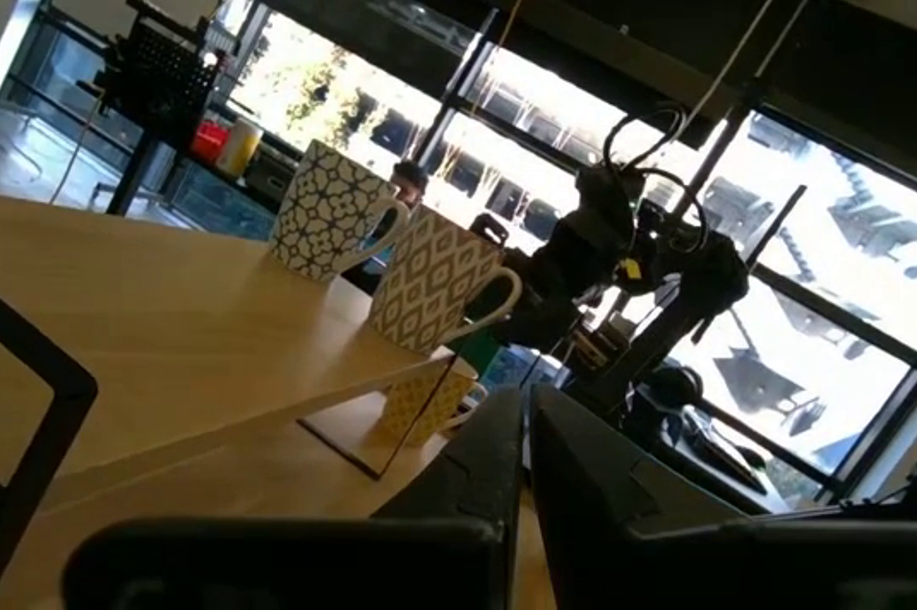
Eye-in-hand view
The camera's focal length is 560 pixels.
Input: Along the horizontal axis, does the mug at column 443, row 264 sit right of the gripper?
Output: No.
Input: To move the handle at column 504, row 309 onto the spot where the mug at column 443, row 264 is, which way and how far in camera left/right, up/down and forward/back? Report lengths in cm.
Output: 5.1 centimetres left / 3.6 centimetres up / 1.8 centimetres back.
